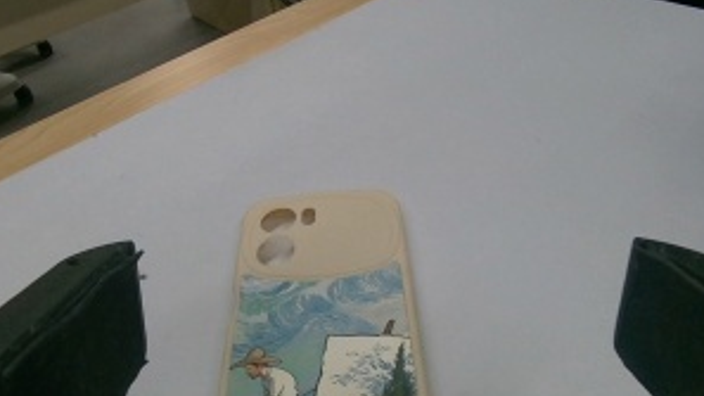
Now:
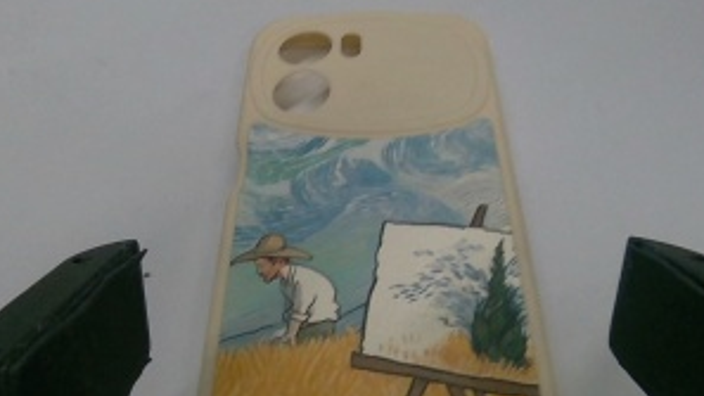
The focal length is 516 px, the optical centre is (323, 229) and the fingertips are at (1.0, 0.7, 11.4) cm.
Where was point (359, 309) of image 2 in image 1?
[311, 392]
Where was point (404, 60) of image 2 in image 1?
[343, 224]
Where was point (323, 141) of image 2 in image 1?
[289, 284]
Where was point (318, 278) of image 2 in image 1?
[285, 374]
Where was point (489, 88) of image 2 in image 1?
[400, 240]
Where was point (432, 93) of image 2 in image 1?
[361, 246]
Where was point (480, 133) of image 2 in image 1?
[392, 272]
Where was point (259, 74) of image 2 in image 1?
[248, 240]
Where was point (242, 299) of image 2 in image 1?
[237, 391]
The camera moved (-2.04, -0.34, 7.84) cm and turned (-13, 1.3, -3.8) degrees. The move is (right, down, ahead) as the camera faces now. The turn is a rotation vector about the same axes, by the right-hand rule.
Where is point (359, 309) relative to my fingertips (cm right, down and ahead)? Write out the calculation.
In image 1: (311, 392)
Lens distortion: small
Without the rotation = (311, 392) rotated by (13, -1.3, 3.8) degrees = (293, 269)
Disparity in x = 293 - 359 = -66 px
Pixels from centre = 293 - 323 = -30 px
Depth = (focal length · move right - pixels from centre · move ahead) / disparity = (516 · (-2.04) - (-30) · 7.84) / (-66) = (-1052.64 - (-235.2)) / (-66) = -817.44 / (-66) = 12.4 cm
Right of the camera = (x - centre x) · depth / focal length = (359 - 323) · 12.4 / 516 = 0.9 cm
Down from the camera = (y - centre y) · depth / focal length = (309 - 229) · 12.4 / 516 = 1.9 cm
Offset = (right, down, depth) - fingertips = (0.9, 1.9, 12.4) - (1.0, 0.7, 11.4) = (-0.1, 1.2, 1.0) cm
Would closing now pinch that exact spot? maybe
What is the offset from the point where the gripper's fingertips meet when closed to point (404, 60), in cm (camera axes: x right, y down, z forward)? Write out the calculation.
In image 1: (343, 224)
Lens distortion: small
Without the rotation = (343, 224) rotated by (13, -1.3, 3.8) degrees = (336, 106)
Disparity in x = 336 - 404 = -68 px
Pixels from centre = 336 - 323 = 13 px
Depth = (focal length · move right - pixels from centre · move ahead) / disparity = (516 · (-2.04) - 13 · 7.84) / (-68) = (-1052.64 - 101.92) / (-68) = -1154.56 / (-68) = 17.0 cm
Right of the camera = (x - centre x) · depth / focal length = (404 - 323) · 17.0 / 516 = 2.7 cm
Down from the camera = (y - centre y) · depth / focal length = (60 - 229) · 17.0 / 516 = -5.6 cm
Offset = (right, down, depth) - fingertips = (2.7, -5.6, 17.0) - (1.0, 0.7, 11.4) = (1.7, -6.3, 5.6) cm
Would closing now pinch that exact spot? no
